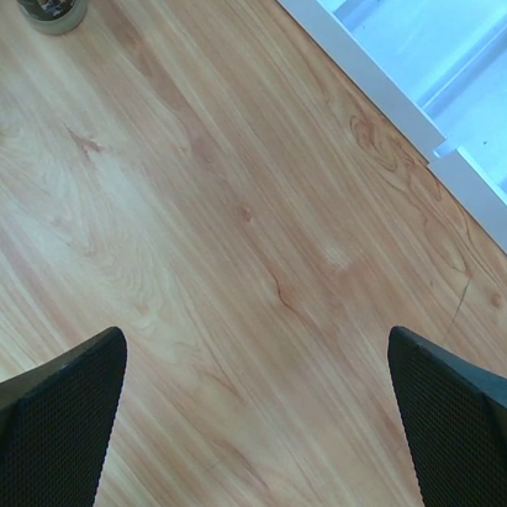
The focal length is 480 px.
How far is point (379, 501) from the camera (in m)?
0.320
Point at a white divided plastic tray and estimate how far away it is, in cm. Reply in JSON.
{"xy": [432, 49], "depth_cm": 32.3}
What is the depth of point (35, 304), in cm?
30.1
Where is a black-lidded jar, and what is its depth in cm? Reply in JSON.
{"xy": [53, 6], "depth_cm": 27.8}
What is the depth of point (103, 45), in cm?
30.7
